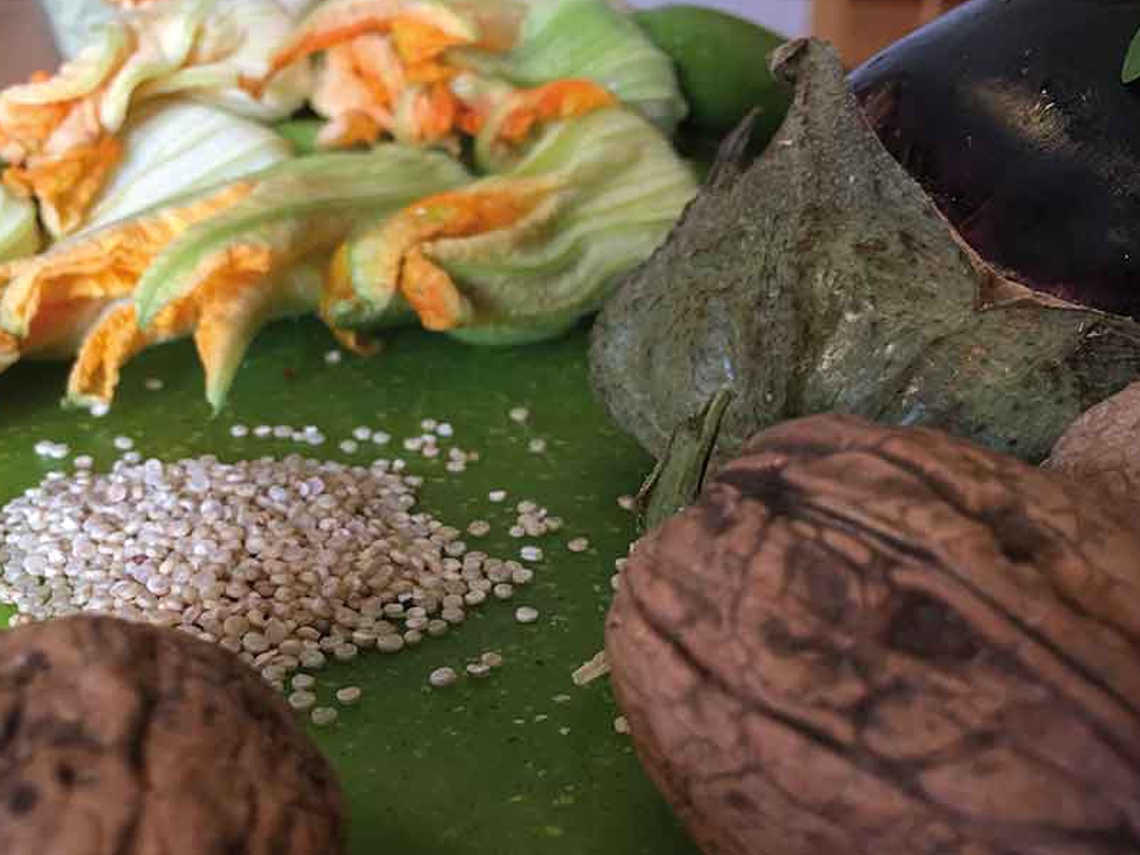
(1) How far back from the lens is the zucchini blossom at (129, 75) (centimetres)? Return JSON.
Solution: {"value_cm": 41}
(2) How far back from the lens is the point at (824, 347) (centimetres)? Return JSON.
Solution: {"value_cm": 32}
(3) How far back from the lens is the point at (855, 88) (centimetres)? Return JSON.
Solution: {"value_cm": 33}
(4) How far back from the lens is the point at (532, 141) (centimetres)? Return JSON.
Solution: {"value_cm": 43}
